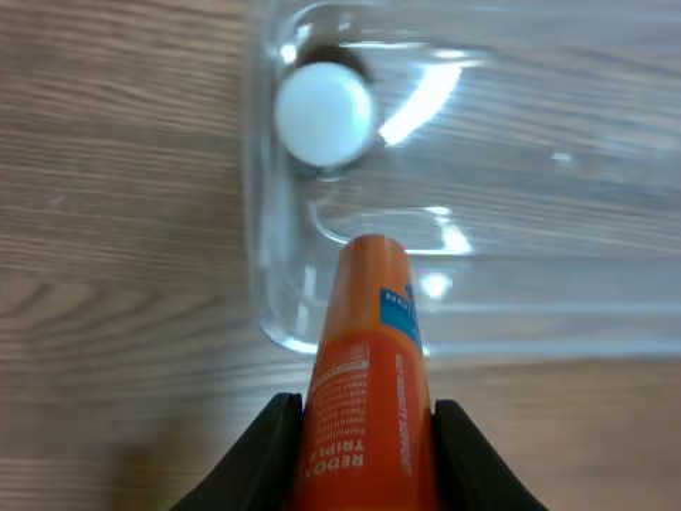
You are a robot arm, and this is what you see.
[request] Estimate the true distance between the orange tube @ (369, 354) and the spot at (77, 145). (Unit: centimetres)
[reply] 22.0
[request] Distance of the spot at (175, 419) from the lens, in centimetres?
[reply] 29.5
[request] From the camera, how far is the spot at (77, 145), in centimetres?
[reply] 24.4
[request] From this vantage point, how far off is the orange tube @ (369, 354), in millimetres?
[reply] 96
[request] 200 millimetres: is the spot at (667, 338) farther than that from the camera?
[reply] Yes.
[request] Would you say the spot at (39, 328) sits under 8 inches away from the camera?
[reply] No.
